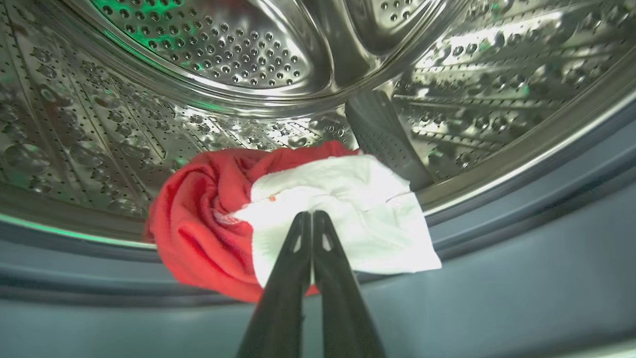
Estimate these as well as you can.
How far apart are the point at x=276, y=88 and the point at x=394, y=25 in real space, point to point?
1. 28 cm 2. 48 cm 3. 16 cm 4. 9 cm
3
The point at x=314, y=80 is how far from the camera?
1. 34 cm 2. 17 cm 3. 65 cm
1
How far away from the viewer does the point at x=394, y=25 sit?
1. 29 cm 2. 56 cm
1
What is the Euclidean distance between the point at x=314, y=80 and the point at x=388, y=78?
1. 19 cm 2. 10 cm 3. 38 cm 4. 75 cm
2
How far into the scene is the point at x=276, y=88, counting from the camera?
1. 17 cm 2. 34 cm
2
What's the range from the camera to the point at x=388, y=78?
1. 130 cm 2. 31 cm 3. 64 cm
2
